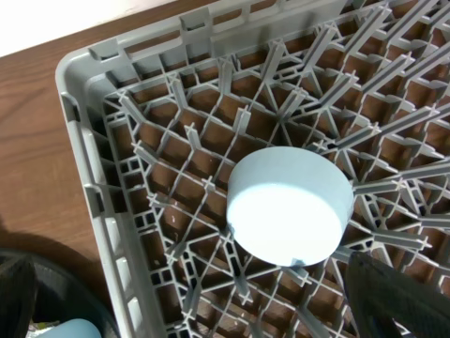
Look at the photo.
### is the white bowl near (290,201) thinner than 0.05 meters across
Nope

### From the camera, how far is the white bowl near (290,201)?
The camera is 24.7 centimeters from the white bowl near (290,201).

